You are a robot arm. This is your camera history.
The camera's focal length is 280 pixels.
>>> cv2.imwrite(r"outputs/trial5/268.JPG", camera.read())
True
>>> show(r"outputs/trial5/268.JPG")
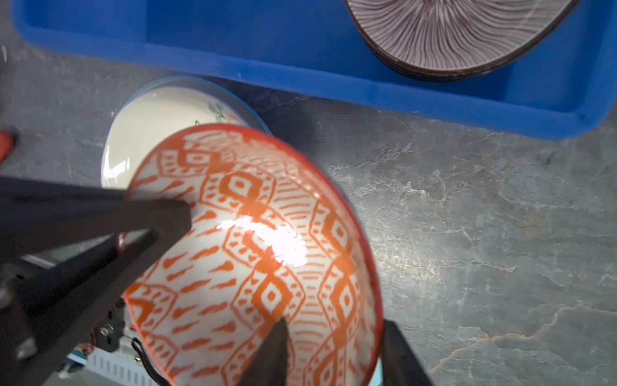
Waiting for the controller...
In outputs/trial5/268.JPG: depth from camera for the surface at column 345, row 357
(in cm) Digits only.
11.0
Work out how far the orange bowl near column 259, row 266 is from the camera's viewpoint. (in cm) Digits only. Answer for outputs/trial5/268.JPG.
16.0
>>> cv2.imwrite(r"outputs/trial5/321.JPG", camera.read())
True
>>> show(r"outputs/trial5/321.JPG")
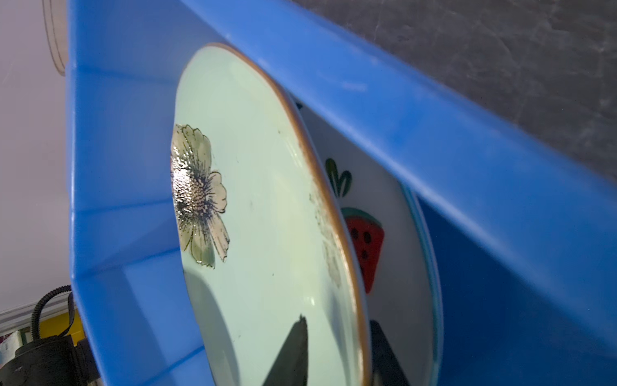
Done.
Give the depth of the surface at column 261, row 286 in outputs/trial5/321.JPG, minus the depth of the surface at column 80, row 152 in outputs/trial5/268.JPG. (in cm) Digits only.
-20.0
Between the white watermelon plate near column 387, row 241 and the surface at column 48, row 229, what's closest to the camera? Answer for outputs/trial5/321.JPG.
white watermelon plate near column 387, row 241
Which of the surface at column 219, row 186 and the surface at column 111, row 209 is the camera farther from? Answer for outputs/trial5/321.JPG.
surface at column 111, row 209
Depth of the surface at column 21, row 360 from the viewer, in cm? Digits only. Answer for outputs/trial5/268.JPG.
10.0
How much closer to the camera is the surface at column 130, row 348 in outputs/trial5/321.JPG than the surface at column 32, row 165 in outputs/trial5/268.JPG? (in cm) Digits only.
16.5
